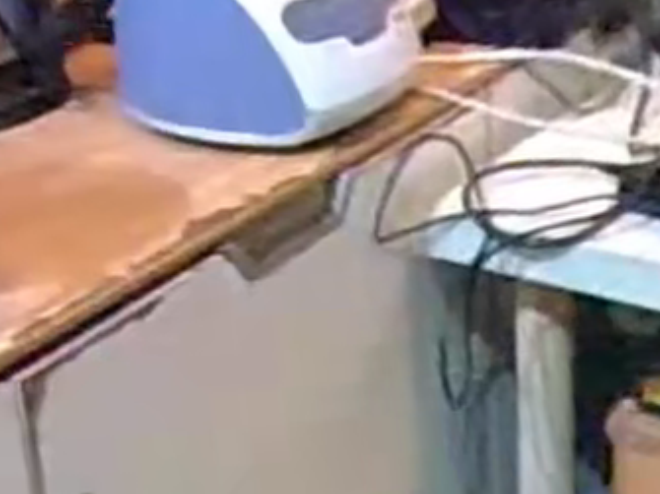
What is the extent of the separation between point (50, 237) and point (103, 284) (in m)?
0.069

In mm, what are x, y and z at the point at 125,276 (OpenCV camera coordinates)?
(-106, 15, 739)

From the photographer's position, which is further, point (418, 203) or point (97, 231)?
point (418, 203)

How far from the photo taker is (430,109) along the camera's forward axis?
0.943m

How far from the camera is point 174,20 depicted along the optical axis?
879mm

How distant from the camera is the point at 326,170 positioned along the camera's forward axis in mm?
865

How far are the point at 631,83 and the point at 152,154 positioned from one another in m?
0.384

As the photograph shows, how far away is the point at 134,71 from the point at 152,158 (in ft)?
0.297

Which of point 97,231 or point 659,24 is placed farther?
point 659,24

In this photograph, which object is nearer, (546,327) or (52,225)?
(52,225)

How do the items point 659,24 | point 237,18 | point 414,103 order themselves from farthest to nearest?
1. point 659,24
2. point 414,103
3. point 237,18

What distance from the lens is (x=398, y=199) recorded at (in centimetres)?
91.2

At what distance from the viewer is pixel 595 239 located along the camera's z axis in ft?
2.852

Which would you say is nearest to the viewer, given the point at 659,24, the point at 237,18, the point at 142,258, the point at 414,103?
the point at 142,258

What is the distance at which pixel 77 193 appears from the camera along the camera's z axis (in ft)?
2.699

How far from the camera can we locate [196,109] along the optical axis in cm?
89.4

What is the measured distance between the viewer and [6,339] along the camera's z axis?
68.7 centimetres

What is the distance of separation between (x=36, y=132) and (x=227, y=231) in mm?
163

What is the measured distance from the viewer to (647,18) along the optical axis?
1077 millimetres

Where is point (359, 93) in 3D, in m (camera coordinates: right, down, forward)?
(0.018, -0.095, 0.877)

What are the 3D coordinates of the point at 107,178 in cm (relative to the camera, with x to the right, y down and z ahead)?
(-13.0, -4.0, 83.7)

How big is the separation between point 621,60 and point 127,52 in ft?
1.300

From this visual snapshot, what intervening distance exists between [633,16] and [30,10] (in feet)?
1.484
